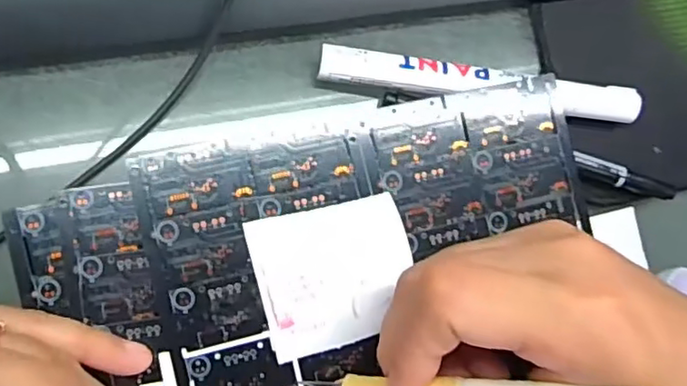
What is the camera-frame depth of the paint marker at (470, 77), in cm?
27.0
